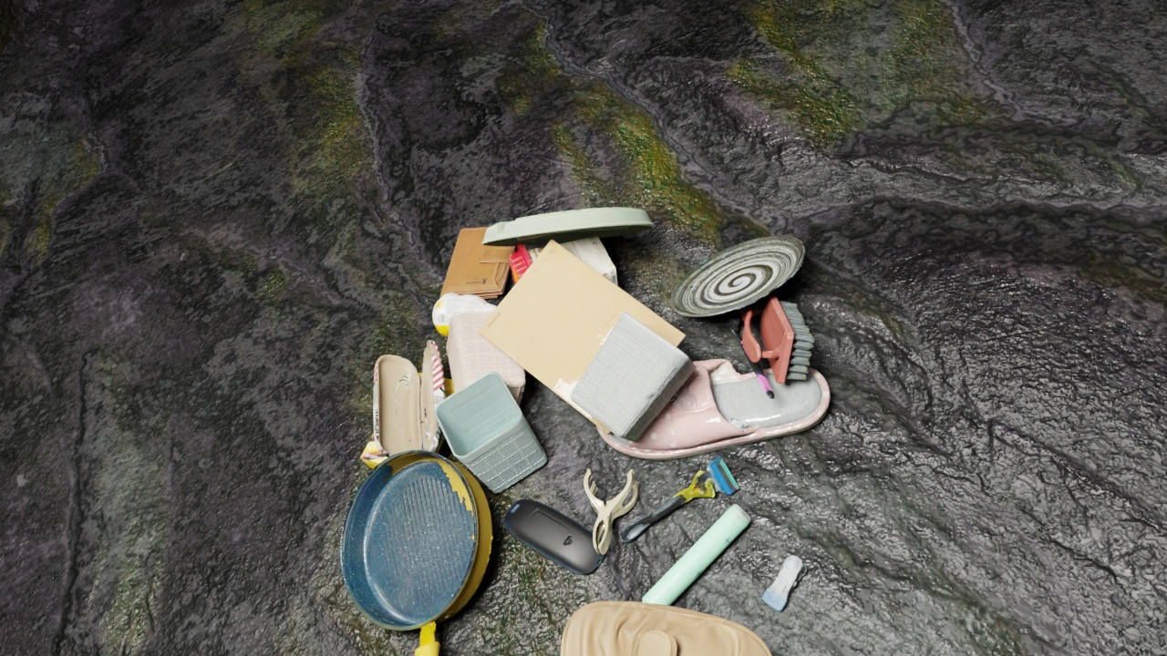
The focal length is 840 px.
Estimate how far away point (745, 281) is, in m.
1.038
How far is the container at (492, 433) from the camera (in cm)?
99.8
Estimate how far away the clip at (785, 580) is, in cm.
84.0
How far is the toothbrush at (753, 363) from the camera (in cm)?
97.9
